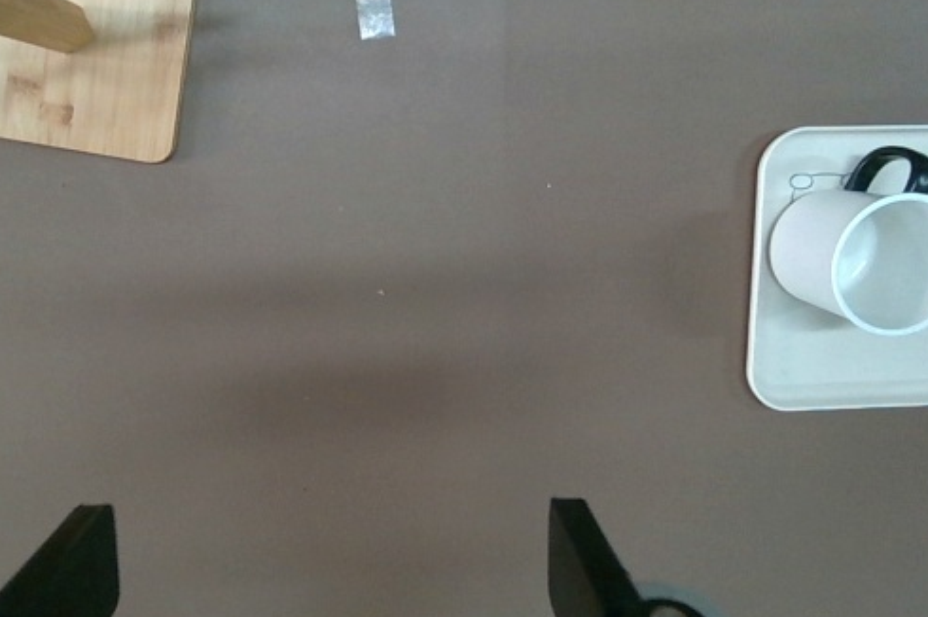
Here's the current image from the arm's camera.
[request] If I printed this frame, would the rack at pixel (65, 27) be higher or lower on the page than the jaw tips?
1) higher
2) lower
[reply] 1
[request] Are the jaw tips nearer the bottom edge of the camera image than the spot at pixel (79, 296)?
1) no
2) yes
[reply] 2
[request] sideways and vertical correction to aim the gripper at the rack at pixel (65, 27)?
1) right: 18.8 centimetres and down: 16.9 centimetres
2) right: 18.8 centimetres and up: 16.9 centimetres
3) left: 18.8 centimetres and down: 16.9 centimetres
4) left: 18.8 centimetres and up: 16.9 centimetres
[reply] 4
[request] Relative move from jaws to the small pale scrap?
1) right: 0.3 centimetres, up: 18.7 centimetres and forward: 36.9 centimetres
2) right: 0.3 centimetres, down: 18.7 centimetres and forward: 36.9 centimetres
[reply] 1
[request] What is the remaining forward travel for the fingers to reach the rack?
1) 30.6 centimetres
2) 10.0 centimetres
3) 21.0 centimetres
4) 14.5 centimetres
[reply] 1
